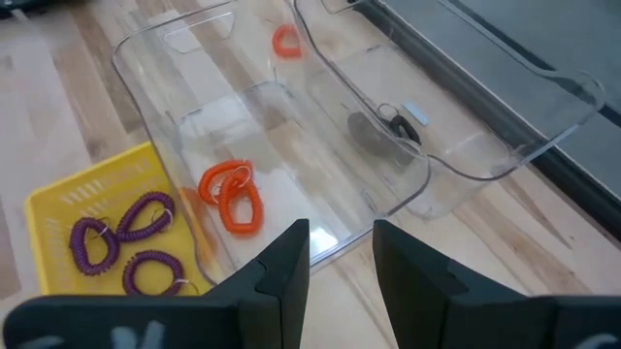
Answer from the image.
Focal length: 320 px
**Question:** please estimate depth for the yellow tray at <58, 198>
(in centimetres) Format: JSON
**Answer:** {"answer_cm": 26.6}

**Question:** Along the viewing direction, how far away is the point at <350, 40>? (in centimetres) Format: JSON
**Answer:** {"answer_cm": 43.1}

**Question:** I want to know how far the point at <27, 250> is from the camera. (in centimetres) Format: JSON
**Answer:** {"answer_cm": 29.0}

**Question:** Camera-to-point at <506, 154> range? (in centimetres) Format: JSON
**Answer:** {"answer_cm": 34.7}

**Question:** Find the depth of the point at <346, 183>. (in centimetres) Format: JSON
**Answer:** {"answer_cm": 32.8}

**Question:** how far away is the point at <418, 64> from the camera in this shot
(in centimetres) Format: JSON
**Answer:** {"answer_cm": 41.1}

